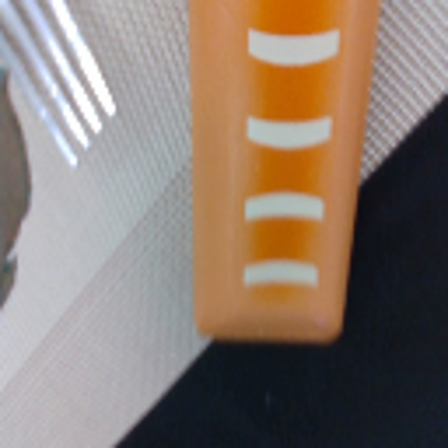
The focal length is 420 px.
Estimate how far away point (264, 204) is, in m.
0.120
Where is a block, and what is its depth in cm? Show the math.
Position in the image: (281, 166)
Edge pixels: (194, 171), (358, 171)
Span in pixels = 358 − 194 = 164 px
Physical span ≈ 4.6 cm
Distance = focal length × physical span / span in pixels = 420 × 4.6 / 164 = 11.8 cm
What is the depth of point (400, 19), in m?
0.130
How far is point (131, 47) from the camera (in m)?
0.140
